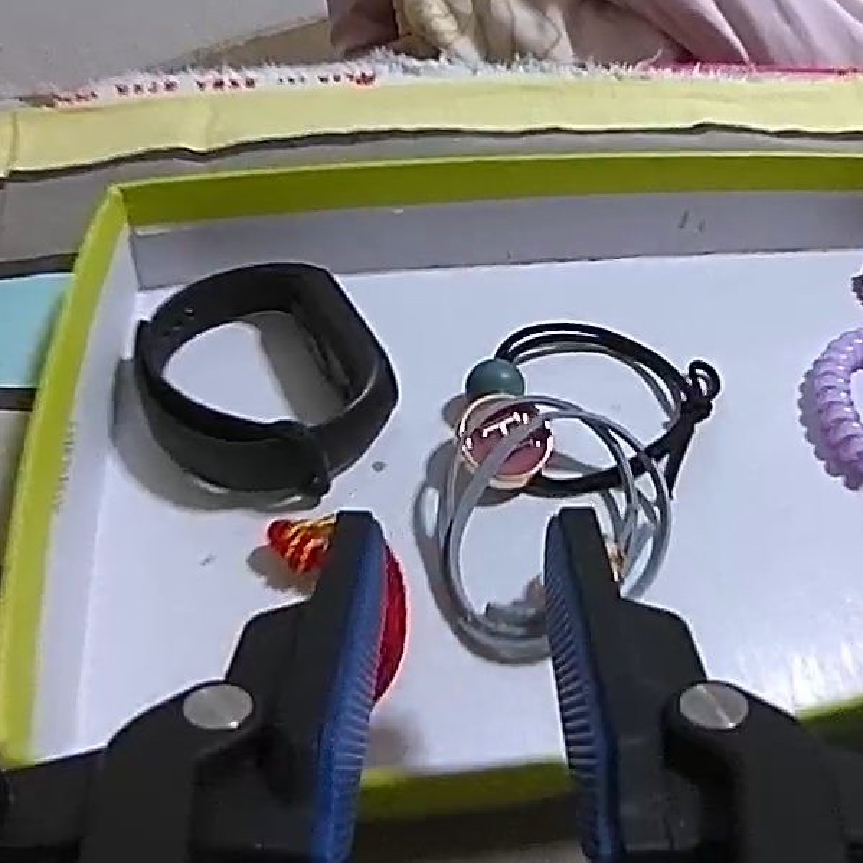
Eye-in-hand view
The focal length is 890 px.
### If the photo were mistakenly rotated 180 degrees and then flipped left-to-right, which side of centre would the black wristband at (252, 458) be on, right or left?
left

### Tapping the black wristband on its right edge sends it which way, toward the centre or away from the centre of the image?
away from the centre

